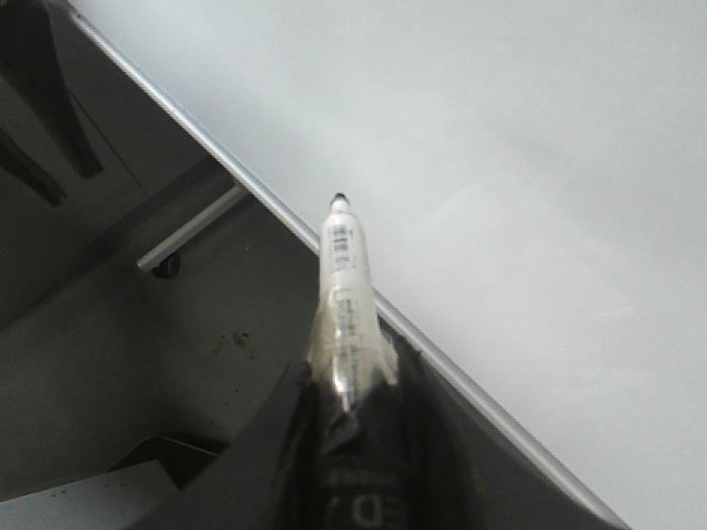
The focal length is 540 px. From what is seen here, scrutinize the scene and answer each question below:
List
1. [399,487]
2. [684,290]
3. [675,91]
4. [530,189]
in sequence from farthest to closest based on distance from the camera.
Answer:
[530,189]
[684,290]
[675,91]
[399,487]

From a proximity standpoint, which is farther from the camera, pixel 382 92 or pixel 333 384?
pixel 382 92

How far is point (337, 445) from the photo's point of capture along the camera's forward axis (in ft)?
0.262

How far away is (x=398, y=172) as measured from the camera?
0.396 meters

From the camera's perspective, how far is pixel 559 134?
307mm

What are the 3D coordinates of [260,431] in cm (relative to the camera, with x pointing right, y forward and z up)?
(-1.4, 8.2, -2.7)

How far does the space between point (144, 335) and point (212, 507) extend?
1.257m

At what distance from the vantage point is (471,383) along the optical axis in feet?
1.357

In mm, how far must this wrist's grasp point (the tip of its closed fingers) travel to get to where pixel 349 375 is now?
17

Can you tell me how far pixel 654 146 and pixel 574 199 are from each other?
0.050 meters

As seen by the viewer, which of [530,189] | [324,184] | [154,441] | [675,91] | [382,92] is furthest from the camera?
[154,441]

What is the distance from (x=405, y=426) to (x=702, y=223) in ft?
0.832

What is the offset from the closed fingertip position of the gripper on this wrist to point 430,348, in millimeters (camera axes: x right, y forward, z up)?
(60, 312, -44)

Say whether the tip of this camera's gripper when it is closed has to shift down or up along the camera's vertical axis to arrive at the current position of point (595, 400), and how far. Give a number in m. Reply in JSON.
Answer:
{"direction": "down", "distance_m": 0.061}

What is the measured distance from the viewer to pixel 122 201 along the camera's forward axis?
1.214 meters

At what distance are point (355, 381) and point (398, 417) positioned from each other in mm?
14

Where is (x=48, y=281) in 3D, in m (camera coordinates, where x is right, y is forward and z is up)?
(-0.683, 1.242, -0.065)

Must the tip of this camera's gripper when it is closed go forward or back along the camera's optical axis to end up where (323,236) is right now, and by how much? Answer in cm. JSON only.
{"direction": "forward", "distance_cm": 4.7}

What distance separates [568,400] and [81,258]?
1.183 m

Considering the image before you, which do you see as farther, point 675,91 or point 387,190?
point 387,190

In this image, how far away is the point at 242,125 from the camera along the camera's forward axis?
0.507 metres

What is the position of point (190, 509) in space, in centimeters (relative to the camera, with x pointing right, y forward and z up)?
(-1.9, 6.4, -3.0)

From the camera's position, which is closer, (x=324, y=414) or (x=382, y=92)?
(x=324, y=414)

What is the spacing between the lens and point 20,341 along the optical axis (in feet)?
4.093

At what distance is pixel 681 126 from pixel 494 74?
10.4 centimetres

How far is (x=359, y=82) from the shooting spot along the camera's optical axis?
39.4cm

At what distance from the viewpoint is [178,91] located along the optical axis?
0.566 m
